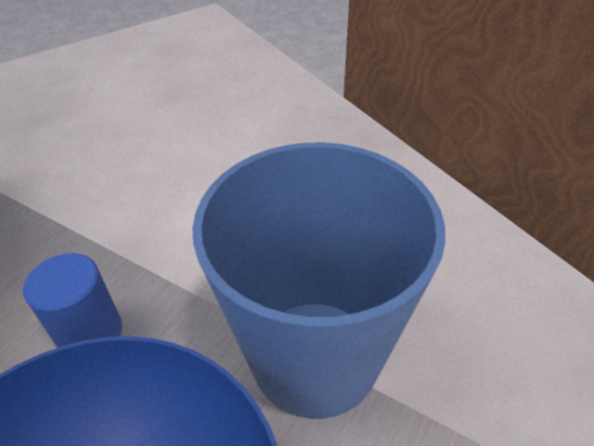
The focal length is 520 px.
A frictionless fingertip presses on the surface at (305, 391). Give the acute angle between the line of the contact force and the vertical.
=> about 82 deg
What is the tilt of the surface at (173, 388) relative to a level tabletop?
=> about 60 deg
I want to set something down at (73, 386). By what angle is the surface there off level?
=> about 67 deg
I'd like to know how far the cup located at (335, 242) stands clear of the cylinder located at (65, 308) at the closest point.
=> about 5.8 cm
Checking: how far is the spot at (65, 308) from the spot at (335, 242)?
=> about 11.4 cm
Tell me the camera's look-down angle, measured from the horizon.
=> about 46 deg
